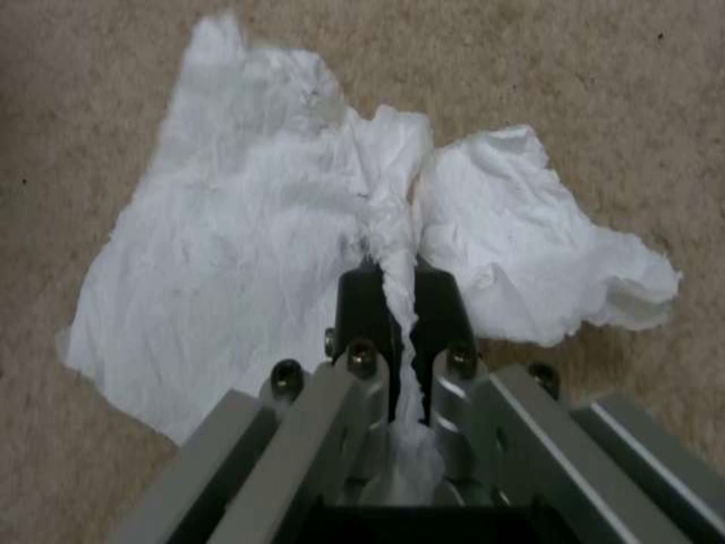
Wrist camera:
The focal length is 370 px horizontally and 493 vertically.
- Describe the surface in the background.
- It is a tan, speckled surface that looks like carpet.
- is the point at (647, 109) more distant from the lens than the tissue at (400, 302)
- Yes
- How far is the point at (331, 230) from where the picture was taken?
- Approx. 141 mm
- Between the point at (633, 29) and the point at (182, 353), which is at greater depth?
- The point at (633, 29)
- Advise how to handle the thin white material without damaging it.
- Grip lightly and avoid pulling, since it tears easily.
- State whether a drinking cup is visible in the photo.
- No, there is no cup.
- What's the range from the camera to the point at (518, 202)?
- Approx. 139 mm
